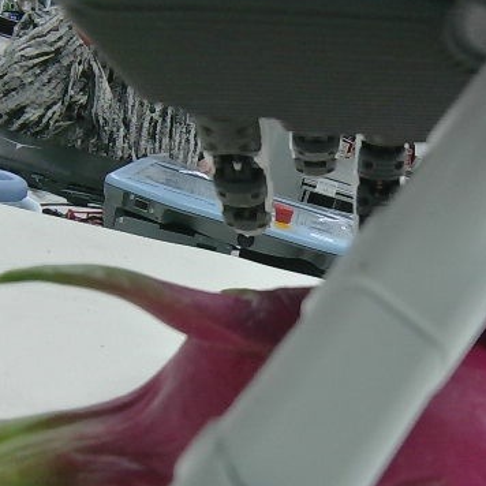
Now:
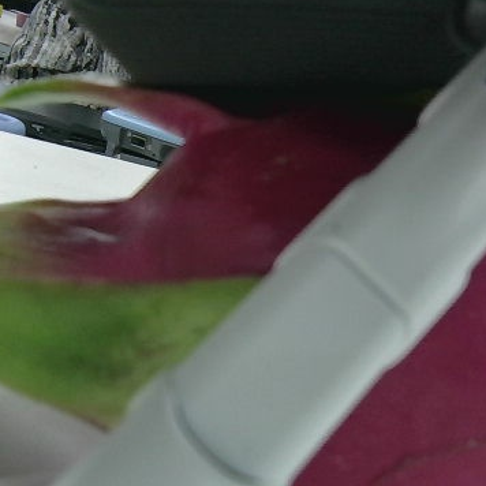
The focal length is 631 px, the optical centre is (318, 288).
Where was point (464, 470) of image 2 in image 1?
out of view
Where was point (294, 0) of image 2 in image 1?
moved
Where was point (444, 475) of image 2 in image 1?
out of view
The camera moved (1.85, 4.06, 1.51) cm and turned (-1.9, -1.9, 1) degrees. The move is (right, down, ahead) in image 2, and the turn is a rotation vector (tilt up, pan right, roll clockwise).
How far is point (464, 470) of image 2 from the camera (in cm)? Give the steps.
In image 1: out of view, so can't triangulate
Depth ~ 8.5 cm
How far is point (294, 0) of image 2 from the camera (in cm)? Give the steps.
In image 1: it moved, so can't triangulate
Depth ~ 7.9 cm
